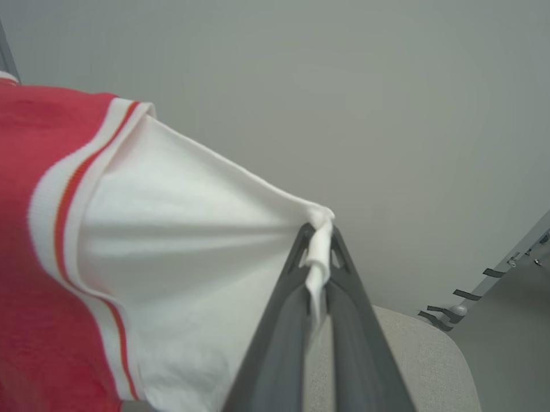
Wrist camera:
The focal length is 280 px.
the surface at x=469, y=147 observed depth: 45.7 cm
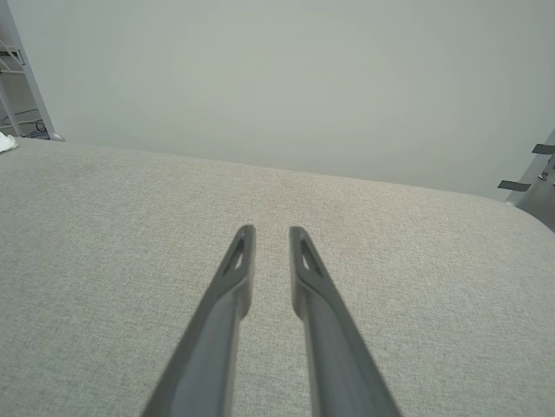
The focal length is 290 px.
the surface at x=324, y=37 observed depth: 52.9 cm
